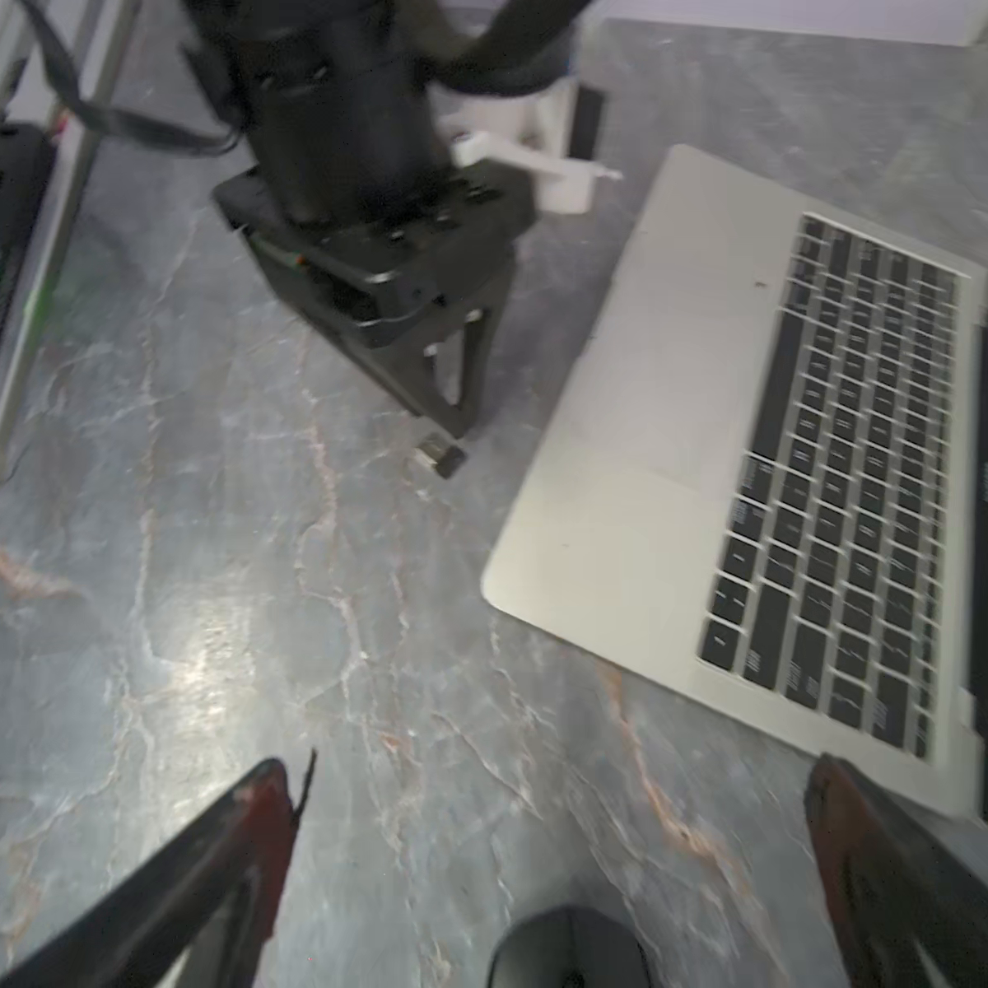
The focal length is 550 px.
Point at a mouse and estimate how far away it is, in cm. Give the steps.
Pixel: (565, 948)
Opposite edges: (496, 944), (642, 944)
Apparent size = 642 - 496 = 146 px
True size ≈ 4.8 cm
Distance = focal length · true size / apparent size = 550 · 4.8 / 146 = 18.1 cm
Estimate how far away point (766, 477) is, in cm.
26.8
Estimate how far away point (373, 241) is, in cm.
15.5
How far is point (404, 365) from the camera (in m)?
0.174
